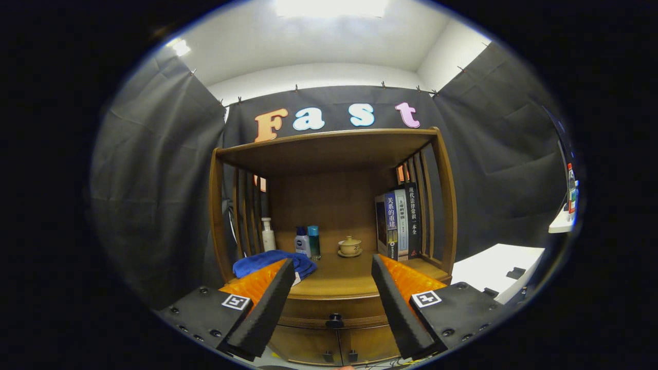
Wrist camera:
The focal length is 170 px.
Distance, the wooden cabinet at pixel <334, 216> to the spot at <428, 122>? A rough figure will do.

around 1335 mm

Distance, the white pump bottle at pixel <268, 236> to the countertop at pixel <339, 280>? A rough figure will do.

around 321 mm

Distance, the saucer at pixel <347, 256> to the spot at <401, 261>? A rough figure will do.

around 203 mm

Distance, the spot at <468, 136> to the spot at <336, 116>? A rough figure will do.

around 1206 mm

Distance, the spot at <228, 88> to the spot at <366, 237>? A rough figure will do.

around 2237 mm

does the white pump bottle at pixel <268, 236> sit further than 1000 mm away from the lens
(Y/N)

N

